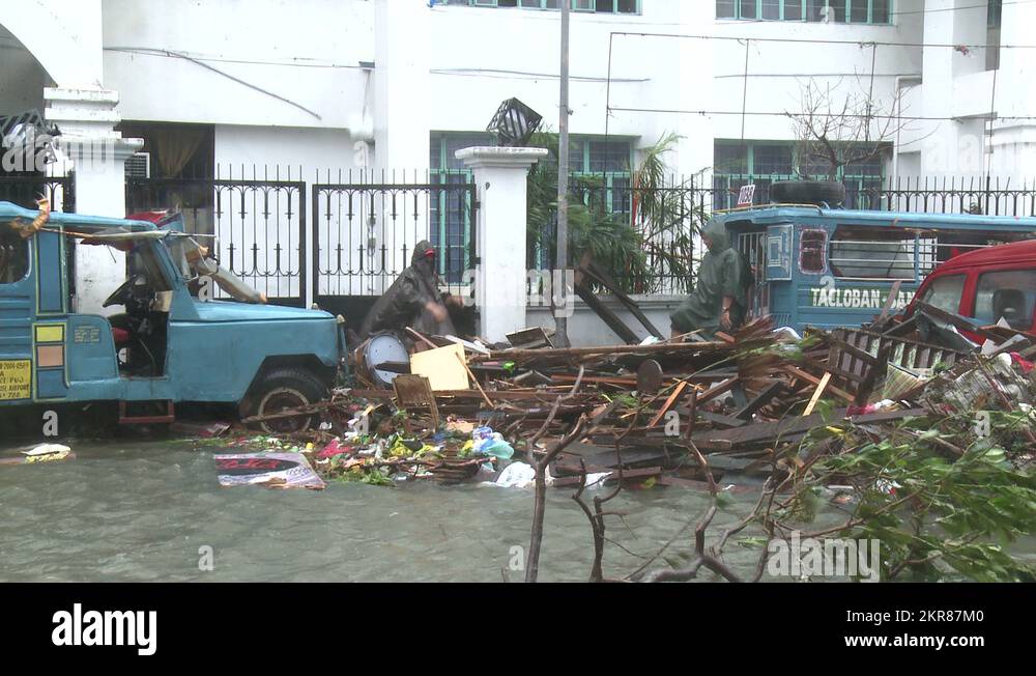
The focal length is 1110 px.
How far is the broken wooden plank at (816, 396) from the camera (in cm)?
932.0
